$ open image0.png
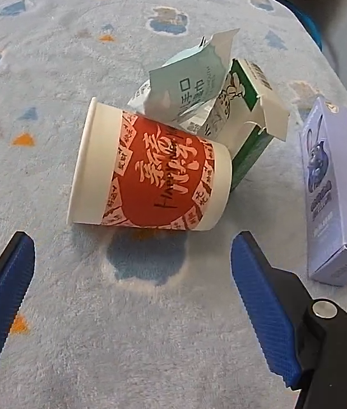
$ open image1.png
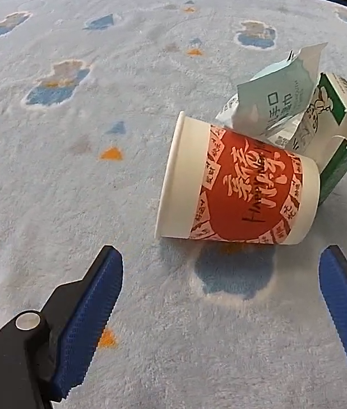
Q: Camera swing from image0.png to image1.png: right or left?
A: left
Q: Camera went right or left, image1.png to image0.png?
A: right
